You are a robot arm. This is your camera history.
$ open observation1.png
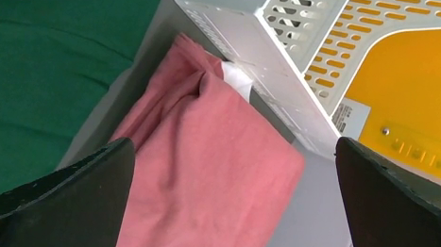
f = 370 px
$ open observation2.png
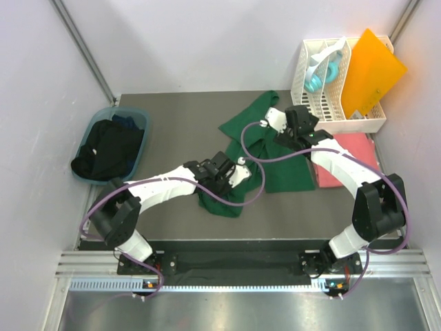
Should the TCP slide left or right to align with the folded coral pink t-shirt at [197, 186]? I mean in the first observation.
left
